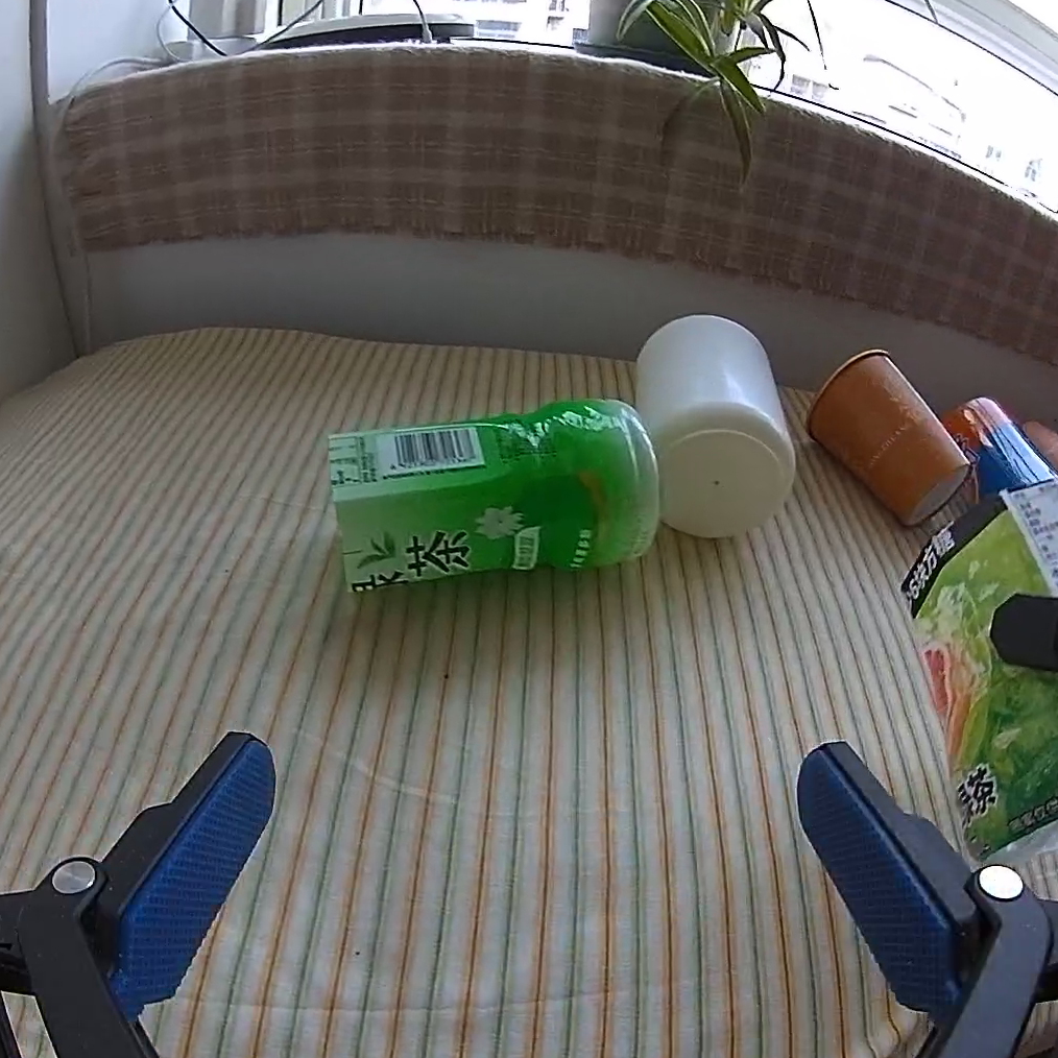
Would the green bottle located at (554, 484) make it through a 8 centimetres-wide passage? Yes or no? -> Yes.
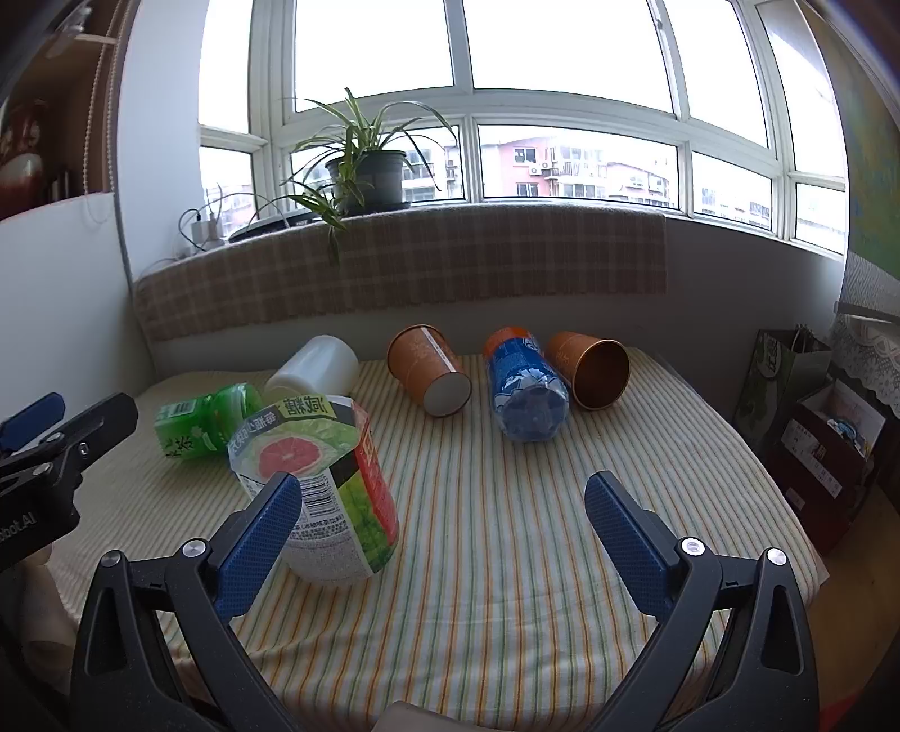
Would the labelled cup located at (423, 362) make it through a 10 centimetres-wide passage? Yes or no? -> Yes.
